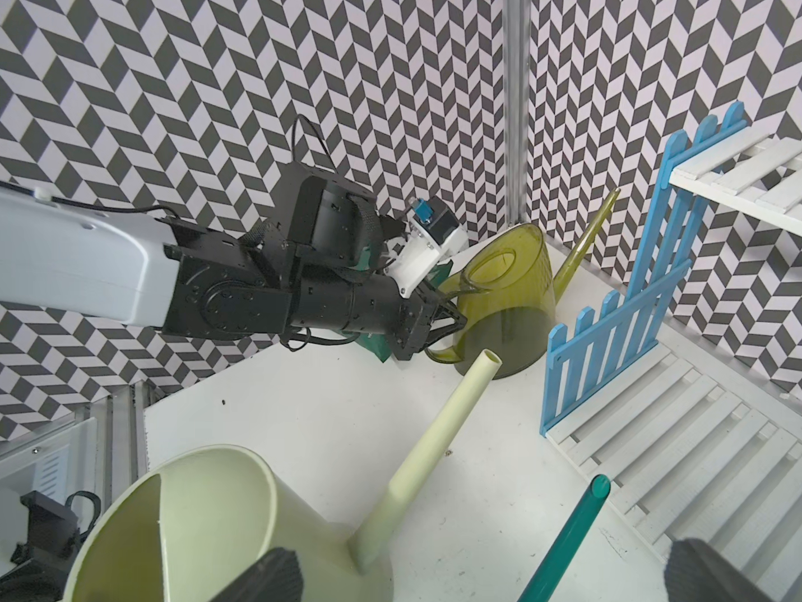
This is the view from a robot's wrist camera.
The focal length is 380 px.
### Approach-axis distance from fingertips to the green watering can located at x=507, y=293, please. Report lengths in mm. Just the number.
379

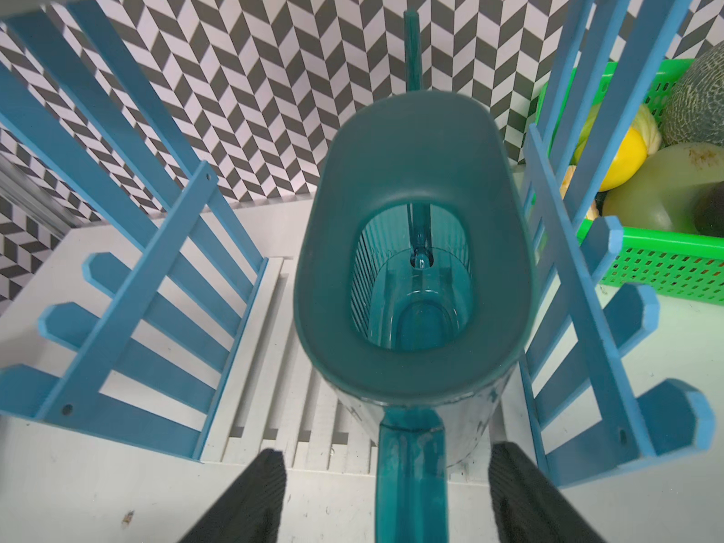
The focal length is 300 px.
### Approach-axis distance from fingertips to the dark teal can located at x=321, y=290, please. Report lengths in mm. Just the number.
42

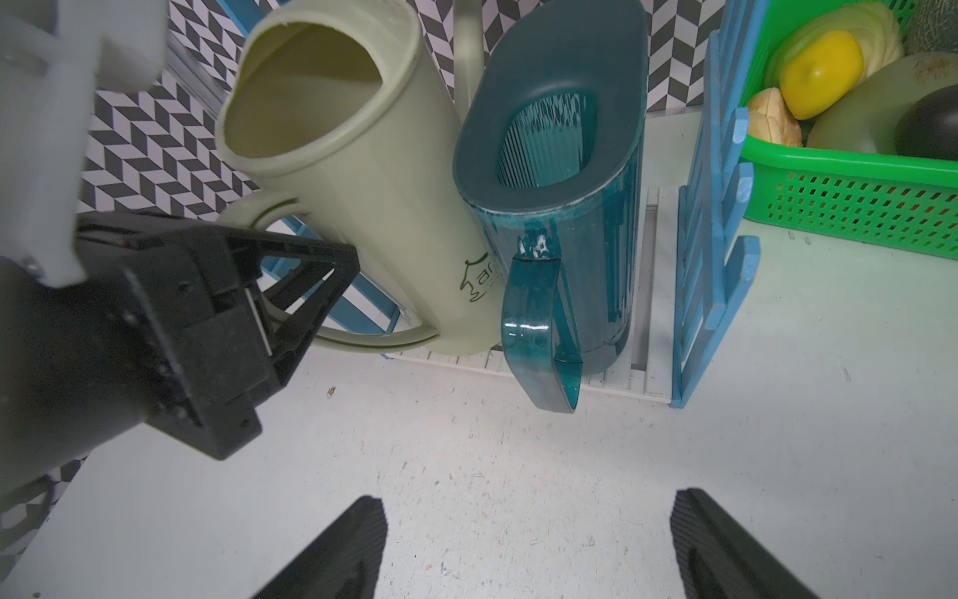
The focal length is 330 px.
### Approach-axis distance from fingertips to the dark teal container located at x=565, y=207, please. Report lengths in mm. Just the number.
75

